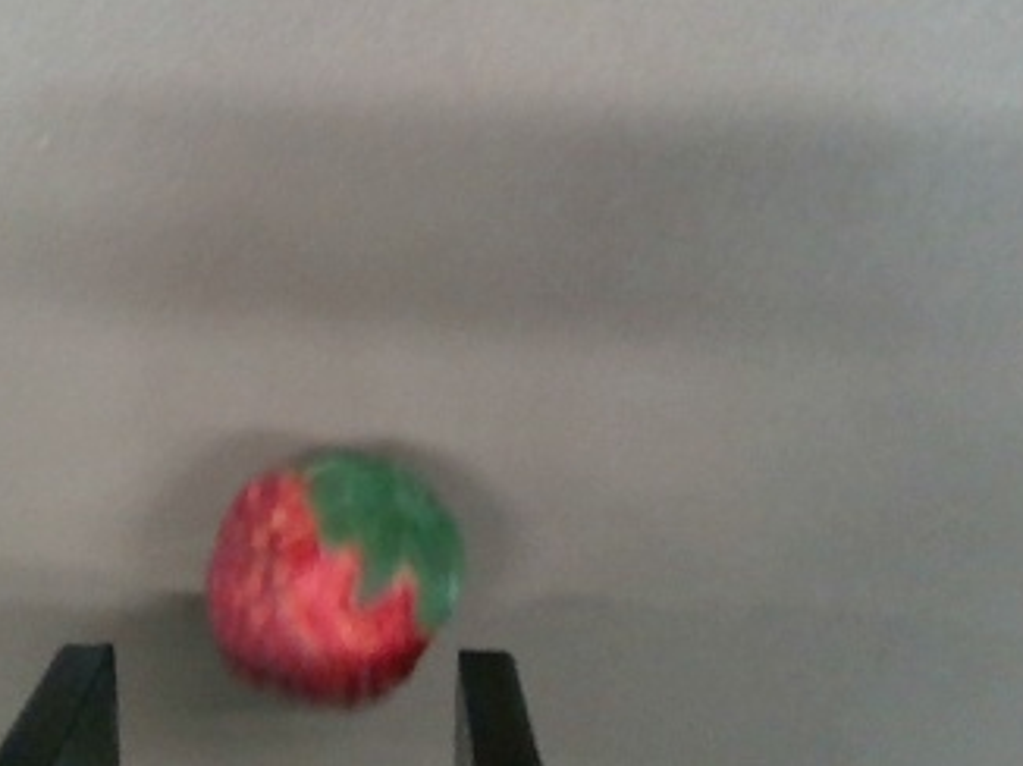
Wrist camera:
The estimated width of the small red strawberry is 33 mm.
